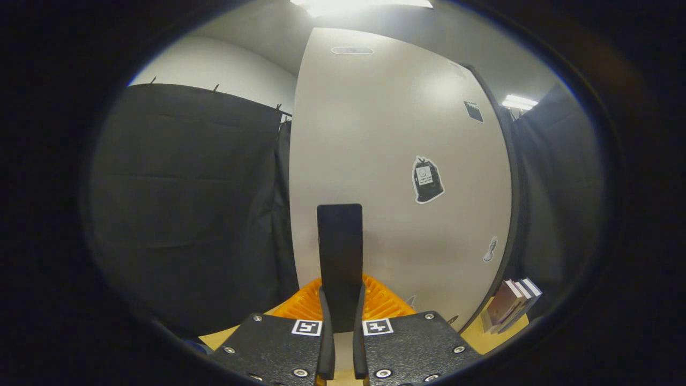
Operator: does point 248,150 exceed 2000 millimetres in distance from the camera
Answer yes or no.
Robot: no
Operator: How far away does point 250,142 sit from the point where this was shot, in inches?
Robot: It's about 37.6 inches away.
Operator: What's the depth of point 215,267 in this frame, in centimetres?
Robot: About 65.0 centimetres from the camera.
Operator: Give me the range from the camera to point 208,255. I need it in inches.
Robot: I'd say 25.1 inches.
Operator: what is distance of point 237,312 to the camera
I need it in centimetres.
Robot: It's 64.1 centimetres away.
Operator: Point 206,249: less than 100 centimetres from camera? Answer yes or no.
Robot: yes
